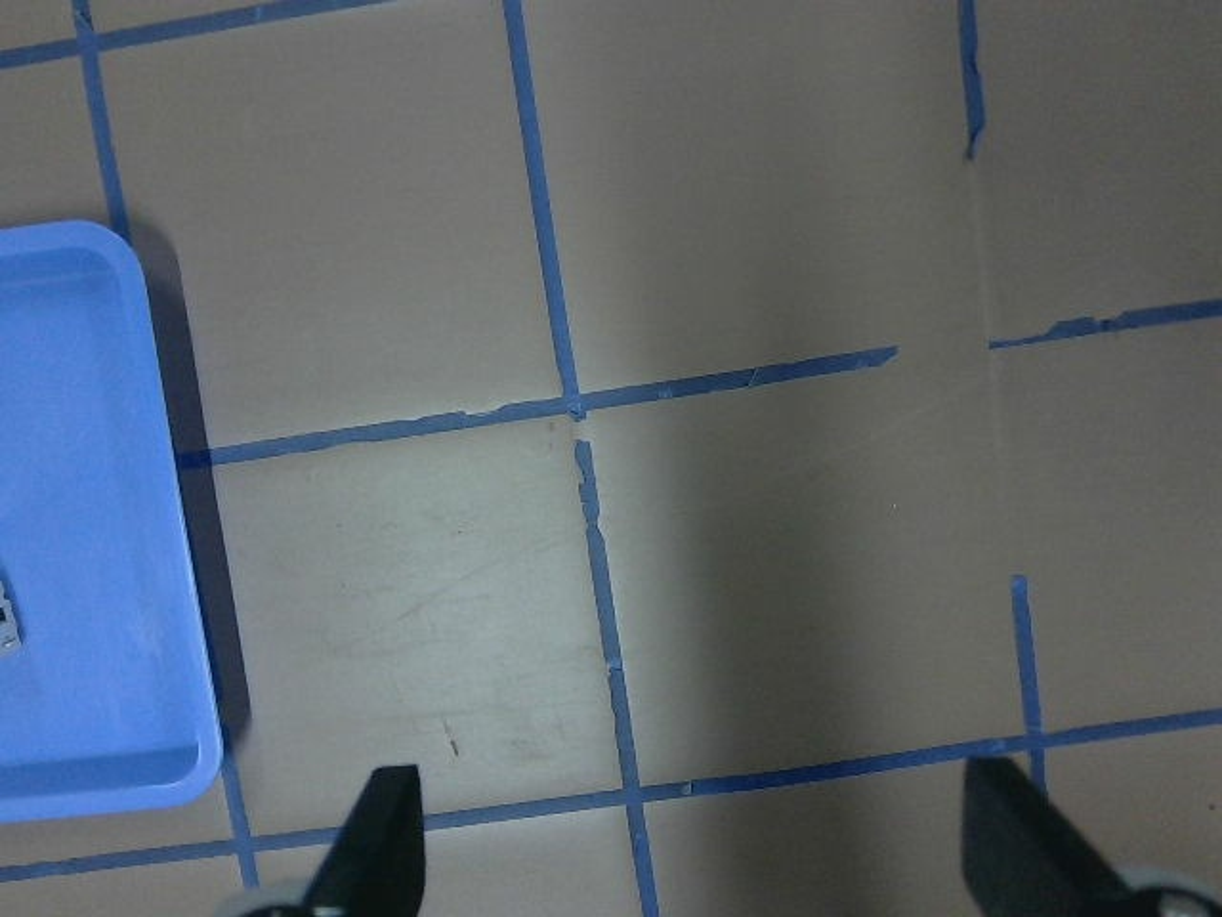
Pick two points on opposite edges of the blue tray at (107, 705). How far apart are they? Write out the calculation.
Physical size ≈ 33.1 cm
Edge pixels: (110, 234), (110, 810)
Size in pixels = 810 − 234 = 576 px
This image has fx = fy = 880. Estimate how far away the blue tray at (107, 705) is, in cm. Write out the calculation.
Distance = focal length × physical size ÷ size in pixels = 880 × 33.1 ÷ 576 = 50.6 cm
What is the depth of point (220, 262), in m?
0.502
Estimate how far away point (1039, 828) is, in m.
0.121
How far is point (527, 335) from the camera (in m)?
0.503
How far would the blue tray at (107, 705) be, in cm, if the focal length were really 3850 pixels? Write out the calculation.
Distance = focal length × physical size ÷ size in pixels = 3850 × 33.1 ÷ 576 = 221.2 cm
